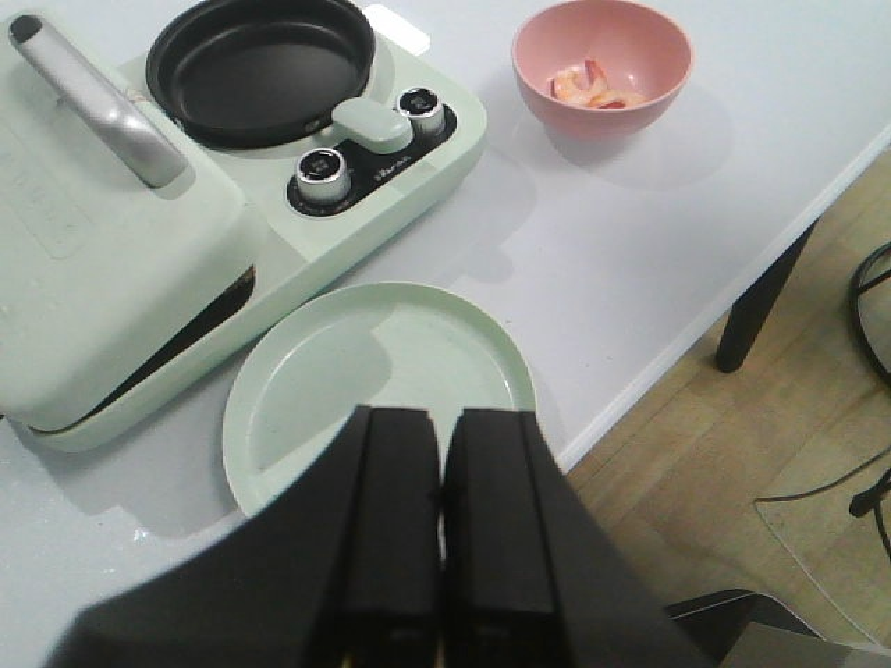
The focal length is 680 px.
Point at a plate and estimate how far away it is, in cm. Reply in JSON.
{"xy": [379, 344], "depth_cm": 43.9}
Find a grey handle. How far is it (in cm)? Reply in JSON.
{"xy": [119, 124], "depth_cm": 34.2}
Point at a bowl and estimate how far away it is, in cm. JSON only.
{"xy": [642, 49], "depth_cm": 54.8}
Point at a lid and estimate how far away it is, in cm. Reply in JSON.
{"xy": [113, 260], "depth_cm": 35.1}
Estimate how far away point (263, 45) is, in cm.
53.7
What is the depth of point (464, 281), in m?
0.474
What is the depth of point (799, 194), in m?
0.503
